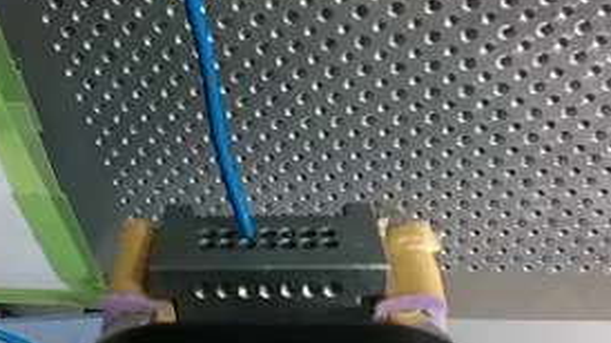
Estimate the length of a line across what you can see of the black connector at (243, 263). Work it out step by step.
Real size ≈ 3.9 cm
Edges: (150, 265), (384, 262)
Size in pixels = sqrt((384 - 150)^2 + (265 - 262)^2) = 234 px
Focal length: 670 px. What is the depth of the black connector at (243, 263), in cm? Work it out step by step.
Depth = focal length * real size / size in pixels = 670 * 3.9 / 234 = 11.2 cm
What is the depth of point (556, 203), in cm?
46.7
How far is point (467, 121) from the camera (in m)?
0.426
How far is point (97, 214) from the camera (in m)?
0.534
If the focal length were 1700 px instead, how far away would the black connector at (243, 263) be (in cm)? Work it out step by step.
Depth = focal length * real size / size in pixels = 1700 * 3.9 / 234 = 28.3 cm
